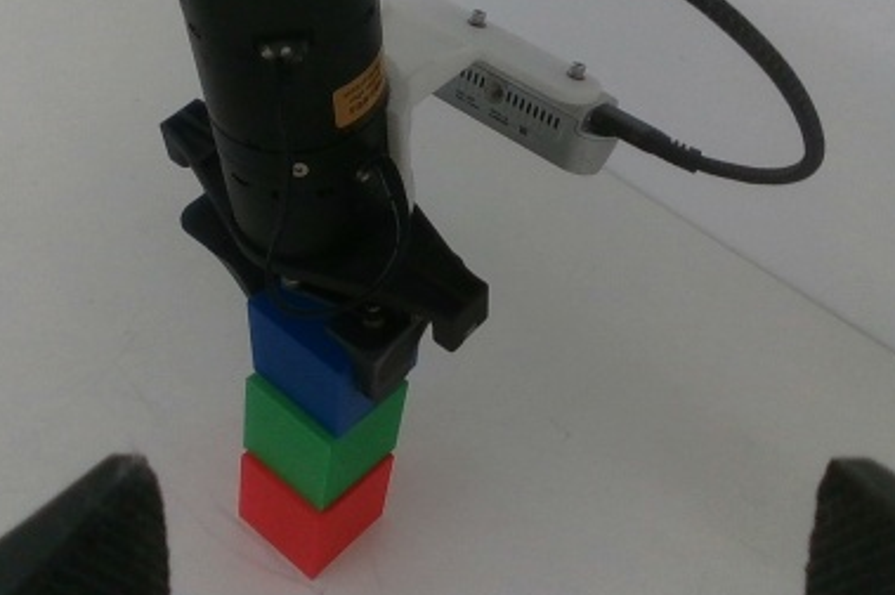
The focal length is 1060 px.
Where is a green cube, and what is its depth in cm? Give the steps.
Pixel: (319, 463)
Opposite edges: (244, 438), (392, 448)
Size in pixels = √((392 − 244)² + (448 − 438)²) = 148 px
Actual size ≈ 6.6 cm
Depth = focal length × actual size ÷ size in pixels = 1060 × 6.6 ÷ 148 = 47.3 cm
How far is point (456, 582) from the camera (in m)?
0.51
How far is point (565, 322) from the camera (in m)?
0.66
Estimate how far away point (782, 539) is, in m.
0.56
